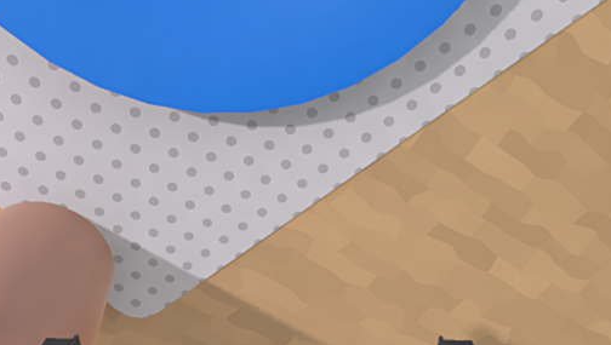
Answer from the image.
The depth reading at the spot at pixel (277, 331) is 25 cm.
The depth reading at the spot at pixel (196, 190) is 22 cm.
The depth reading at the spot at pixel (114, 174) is 22 cm.
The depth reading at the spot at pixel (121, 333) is 25 cm.
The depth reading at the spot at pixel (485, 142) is 22 cm.
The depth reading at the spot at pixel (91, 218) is 23 cm.
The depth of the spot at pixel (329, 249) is 24 cm.
